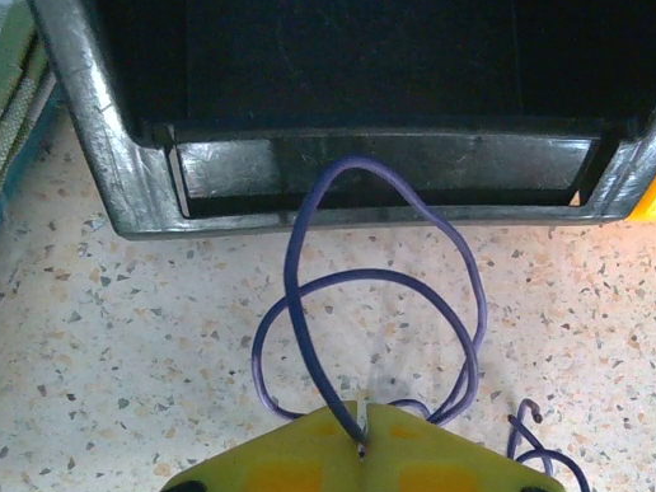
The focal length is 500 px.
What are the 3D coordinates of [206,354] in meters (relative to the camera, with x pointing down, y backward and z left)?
(0.029, -0.134, 0.032)

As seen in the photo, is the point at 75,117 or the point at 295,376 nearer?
the point at 75,117

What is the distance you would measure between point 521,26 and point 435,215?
77 mm

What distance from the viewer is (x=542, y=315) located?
14.4 cm

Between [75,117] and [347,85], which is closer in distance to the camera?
[75,117]

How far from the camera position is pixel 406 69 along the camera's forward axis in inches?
5.68

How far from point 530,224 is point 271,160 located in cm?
6.5

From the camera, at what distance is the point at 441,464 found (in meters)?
0.069

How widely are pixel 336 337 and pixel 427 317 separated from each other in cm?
2.7

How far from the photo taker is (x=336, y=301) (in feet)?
0.455

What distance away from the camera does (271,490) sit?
70 millimetres

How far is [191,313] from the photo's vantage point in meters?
0.135

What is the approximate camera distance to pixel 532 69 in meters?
0.141

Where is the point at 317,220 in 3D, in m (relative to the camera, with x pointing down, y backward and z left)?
(-0.005, -0.108, 0.002)

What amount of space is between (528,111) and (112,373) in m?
0.137

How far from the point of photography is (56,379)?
13.0cm

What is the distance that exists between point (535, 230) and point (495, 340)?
0.035 m

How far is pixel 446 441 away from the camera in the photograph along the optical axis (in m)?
0.073

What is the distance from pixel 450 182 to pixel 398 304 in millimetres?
45

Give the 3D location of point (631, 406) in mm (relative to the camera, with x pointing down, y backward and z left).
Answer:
(49, -145, -93)

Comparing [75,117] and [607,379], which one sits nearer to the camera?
[75,117]
